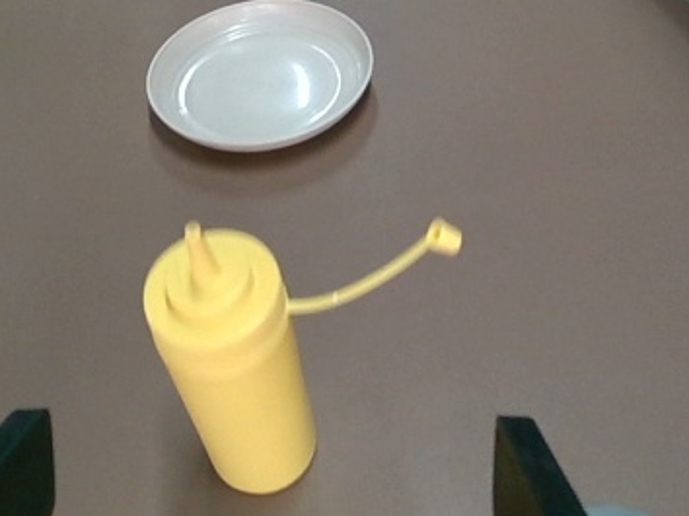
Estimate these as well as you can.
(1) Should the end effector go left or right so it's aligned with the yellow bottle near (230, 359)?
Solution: left
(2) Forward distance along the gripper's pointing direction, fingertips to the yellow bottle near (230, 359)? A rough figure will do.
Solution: 143 mm
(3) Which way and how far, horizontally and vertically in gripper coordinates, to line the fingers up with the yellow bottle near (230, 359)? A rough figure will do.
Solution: 29 mm left, then 40 mm down
